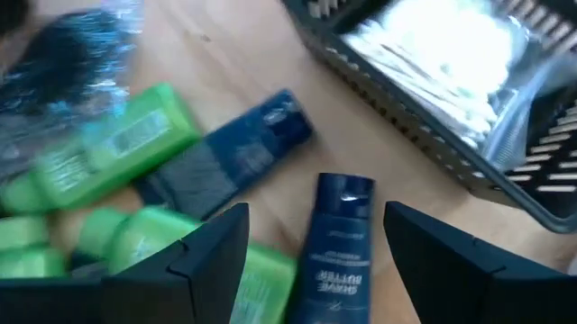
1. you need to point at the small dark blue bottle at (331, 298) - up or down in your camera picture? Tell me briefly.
Shift down, then it points at the small dark blue bottle at (331, 298).
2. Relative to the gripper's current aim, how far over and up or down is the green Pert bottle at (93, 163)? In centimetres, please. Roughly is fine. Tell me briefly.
Just 11 centimetres to the left and 0 centimetres up.
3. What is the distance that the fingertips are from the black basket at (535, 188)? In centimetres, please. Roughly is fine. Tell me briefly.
About 8 centimetres.
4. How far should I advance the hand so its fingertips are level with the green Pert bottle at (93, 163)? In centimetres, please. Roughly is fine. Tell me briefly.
4 centimetres ahead.
